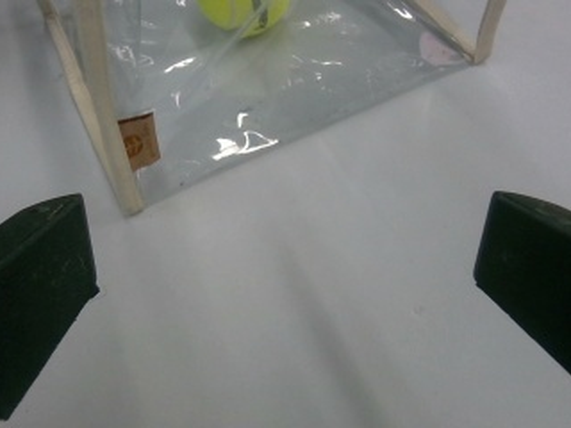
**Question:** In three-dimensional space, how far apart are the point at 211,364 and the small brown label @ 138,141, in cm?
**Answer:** Roughly 11.1 centimetres

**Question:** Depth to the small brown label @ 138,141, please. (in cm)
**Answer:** Roughly 18.2 centimetres

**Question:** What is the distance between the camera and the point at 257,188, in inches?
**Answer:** Roughly 8.7 inches

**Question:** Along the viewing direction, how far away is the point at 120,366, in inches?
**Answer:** Roughly 6.8 inches

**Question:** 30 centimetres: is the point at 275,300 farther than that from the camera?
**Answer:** No

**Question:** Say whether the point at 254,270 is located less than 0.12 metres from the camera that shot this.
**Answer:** No

